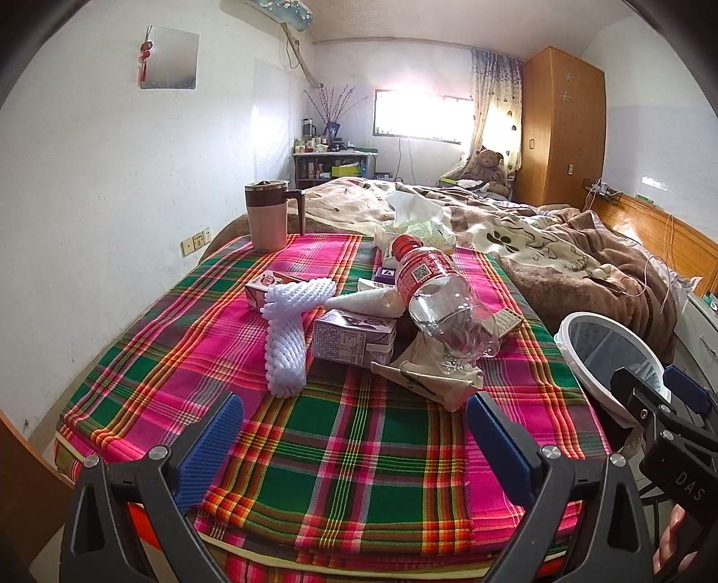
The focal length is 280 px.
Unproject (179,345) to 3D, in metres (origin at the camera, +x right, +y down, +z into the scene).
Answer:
(-0.211, 0.036, 0.279)

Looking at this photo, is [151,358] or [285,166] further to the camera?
[285,166]

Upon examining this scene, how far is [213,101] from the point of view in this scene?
1.074 metres

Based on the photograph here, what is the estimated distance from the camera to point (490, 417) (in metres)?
0.088

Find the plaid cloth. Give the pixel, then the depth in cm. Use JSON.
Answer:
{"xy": [359, 448], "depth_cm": 19.1}

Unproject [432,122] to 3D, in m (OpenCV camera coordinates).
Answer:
(0.754, -1.912, 2.171)

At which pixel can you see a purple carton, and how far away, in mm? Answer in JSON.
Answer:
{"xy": [354, 343], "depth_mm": 239}

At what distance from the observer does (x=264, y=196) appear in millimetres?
455

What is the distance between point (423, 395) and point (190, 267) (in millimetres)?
1523

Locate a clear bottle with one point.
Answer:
(440, 300)

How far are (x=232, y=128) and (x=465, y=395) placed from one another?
6.257 ft

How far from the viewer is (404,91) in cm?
202.3

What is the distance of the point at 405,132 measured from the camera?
2.287m

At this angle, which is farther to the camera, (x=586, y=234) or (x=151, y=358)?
(x=586, y=234)

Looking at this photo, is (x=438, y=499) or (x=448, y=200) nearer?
(x=438, y=499)

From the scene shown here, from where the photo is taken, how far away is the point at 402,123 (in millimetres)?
2243

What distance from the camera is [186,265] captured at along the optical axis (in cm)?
130.0

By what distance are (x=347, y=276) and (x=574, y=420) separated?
1.201 ft

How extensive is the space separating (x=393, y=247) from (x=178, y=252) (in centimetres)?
137.9

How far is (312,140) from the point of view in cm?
223.7
